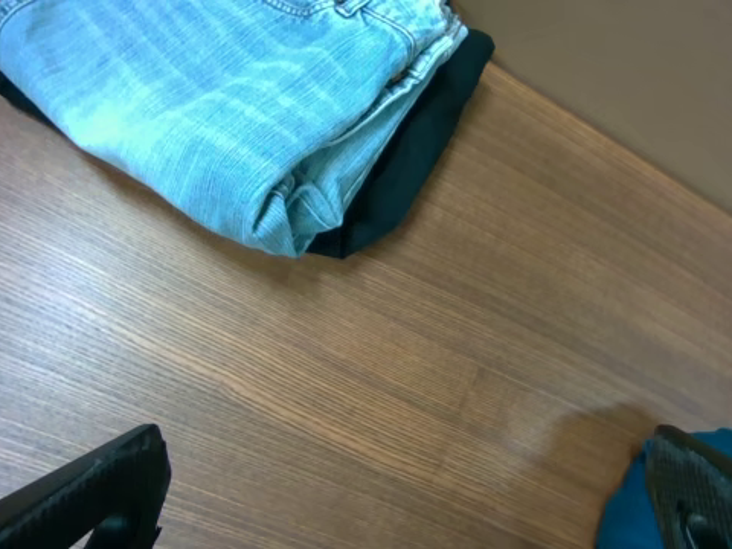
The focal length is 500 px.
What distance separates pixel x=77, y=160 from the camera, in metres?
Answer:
approximately 0.360 m
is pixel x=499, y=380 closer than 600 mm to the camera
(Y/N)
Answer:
Y
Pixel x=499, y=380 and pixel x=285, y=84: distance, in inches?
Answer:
approximately 10.4 in
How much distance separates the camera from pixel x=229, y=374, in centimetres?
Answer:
approximately 34.1 cm
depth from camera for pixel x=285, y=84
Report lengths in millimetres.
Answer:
approximately 308 mm
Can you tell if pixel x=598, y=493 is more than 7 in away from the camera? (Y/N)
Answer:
Y
